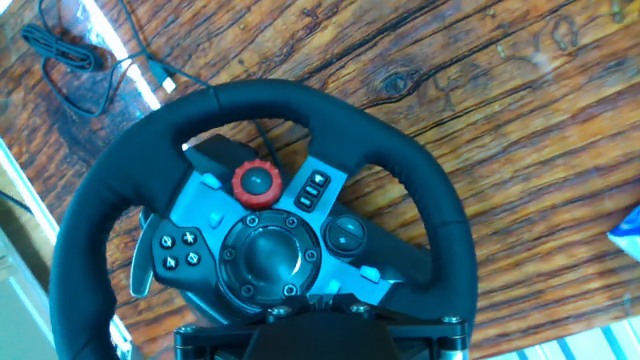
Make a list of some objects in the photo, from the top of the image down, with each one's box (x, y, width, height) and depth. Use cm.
1. coiled black cable: [21, 0, 260, 168]; 51.2 cm
2. black racing steering wheel: [50, 80, 428, 279]; 31.8 cm

